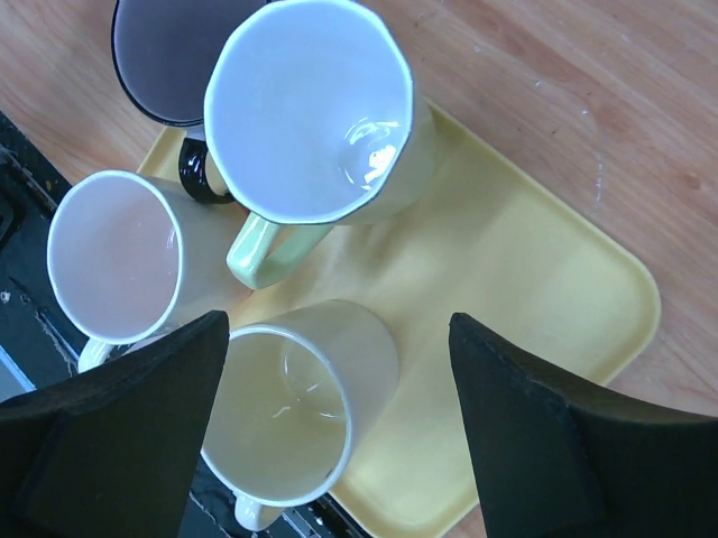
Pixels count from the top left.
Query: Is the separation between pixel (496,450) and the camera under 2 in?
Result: nope
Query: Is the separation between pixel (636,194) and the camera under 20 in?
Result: yep
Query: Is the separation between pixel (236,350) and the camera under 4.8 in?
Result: nope
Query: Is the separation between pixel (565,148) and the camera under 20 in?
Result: yep
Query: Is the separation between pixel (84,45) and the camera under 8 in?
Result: nope
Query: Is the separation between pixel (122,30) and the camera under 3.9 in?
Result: nope
